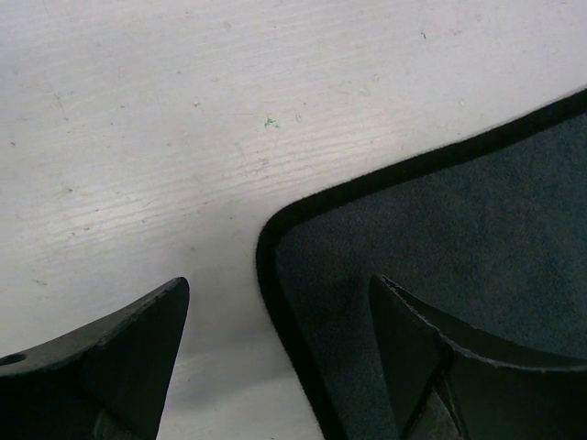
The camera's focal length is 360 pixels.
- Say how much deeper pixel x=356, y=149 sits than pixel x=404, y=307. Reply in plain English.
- Pixel x=356, y=149 sits 6.1 cm further back.
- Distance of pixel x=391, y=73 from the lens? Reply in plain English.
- I'd estimate 16.8 cm.
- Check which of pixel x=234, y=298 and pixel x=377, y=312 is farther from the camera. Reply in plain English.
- That's pixel x=234, y=298.
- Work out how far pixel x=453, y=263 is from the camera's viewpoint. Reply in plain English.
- Looks like 17.6 cm.
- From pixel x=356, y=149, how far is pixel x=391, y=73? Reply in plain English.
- Roughly 4.0 cm.
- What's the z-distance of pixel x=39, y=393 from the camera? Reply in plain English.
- The camera is 6.1 cm from pixel x=39, y=393.
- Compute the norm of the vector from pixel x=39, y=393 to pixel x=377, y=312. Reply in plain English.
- The distance is about 10.6 cm.
